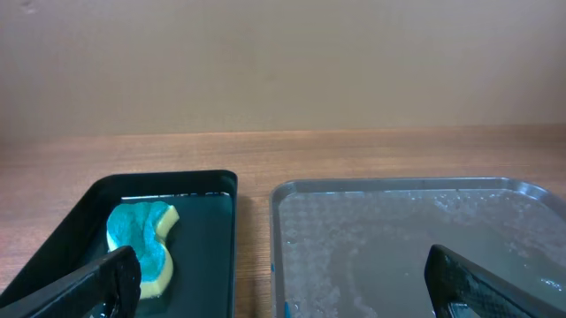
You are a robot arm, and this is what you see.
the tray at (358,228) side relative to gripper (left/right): right
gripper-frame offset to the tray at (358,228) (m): right by 0.09, then down by 0.16, then forward by 0.22
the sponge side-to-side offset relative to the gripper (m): left by 0.16
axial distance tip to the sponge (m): 0.18
